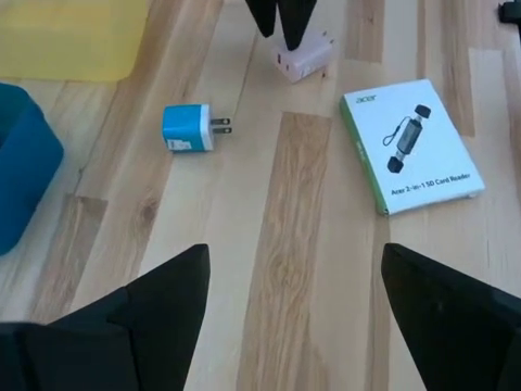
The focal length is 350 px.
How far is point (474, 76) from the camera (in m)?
0.355
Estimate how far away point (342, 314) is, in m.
0.263
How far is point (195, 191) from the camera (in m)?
0.302
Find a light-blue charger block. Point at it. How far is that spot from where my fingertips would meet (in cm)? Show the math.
Where the fingertips would meet: pixel (299, 260), depth ≈ 11.0 cm
Light-blue charger block: pixel (187, 128), depth ≈ 28.9 cm
Forward = object depth - fingertip depth = 28.9 - 11.0 = 17.9 cm
Right of the fingertips ≈ -7.6 cm
Down from the fingertips ≈ -7.7 cm
Total distance = √(forward² + right² + down²) = √(17.9² + (-7.6)² + (-7.7)²) = 20.9 cm
